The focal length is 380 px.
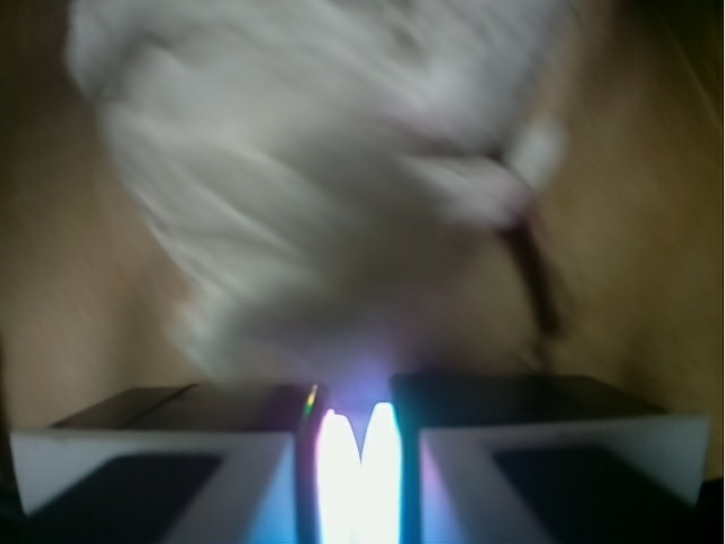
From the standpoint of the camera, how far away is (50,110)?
0.07 meters

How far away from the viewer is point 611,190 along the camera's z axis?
70 millimetres

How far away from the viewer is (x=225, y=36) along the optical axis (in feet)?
0.22

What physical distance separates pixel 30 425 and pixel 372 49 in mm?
94

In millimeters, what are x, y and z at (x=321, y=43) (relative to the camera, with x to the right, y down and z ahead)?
(-4, -43, 67)

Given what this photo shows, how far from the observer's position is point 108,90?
0.224ft

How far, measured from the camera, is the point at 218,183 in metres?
0.07

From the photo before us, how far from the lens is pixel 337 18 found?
0.218 feet

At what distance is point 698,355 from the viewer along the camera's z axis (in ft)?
0.23

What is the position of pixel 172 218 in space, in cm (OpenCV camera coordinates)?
(-3.1, -1.1, 6.7)

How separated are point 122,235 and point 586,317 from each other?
0.290 ft

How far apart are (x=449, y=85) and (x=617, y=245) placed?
0.04 meters

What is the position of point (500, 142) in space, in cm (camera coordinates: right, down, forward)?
(3.0, -2.6, 7.1)

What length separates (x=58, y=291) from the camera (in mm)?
65

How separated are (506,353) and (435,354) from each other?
0.047 ft

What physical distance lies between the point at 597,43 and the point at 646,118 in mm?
18

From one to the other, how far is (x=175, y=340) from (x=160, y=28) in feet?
0.19

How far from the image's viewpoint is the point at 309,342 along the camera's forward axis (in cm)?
7.1
